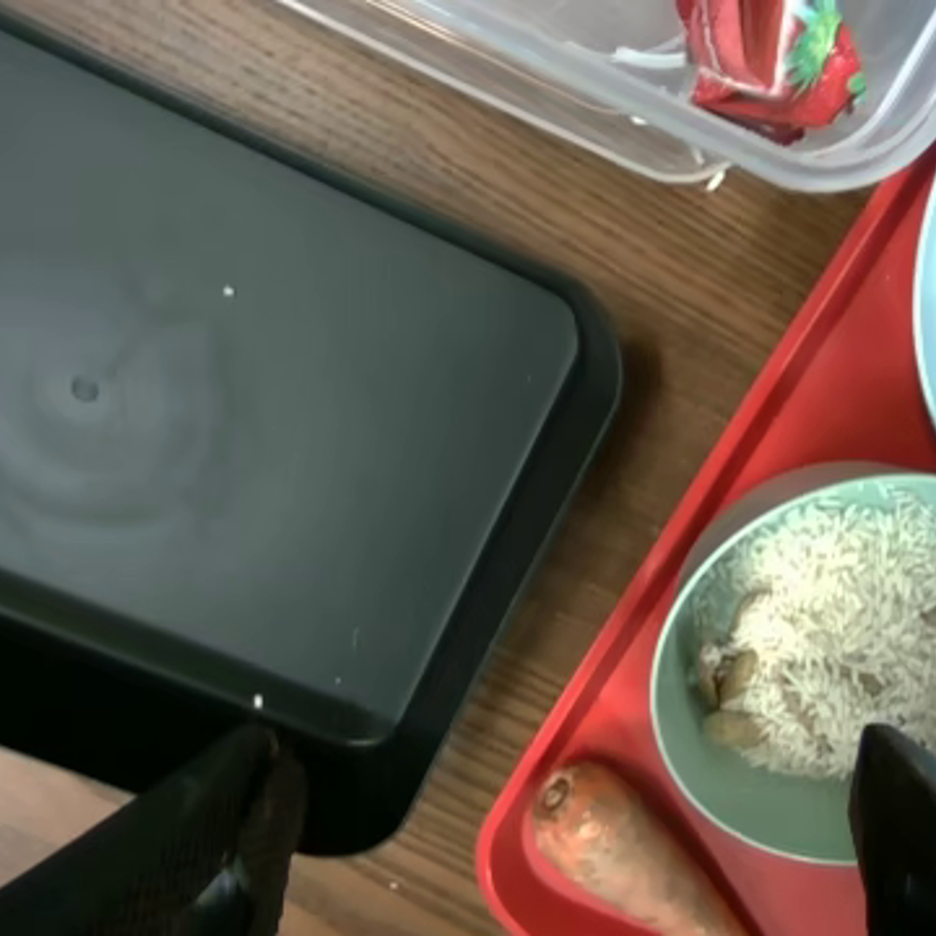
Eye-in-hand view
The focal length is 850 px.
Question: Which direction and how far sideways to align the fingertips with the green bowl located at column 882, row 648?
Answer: Right 9.1 cm

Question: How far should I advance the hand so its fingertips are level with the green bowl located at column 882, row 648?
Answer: 13.0 cm

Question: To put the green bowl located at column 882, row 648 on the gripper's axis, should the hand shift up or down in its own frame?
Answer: Down

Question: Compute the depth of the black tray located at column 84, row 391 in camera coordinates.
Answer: 24.2 cm

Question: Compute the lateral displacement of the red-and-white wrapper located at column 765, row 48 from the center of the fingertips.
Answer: Right 3.5 cm

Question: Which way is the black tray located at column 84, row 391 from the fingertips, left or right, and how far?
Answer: Left 14.2 cm

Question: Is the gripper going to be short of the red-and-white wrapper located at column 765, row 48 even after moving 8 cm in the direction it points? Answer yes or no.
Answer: Yes

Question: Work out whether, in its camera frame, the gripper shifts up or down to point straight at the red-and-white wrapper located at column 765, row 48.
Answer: Up

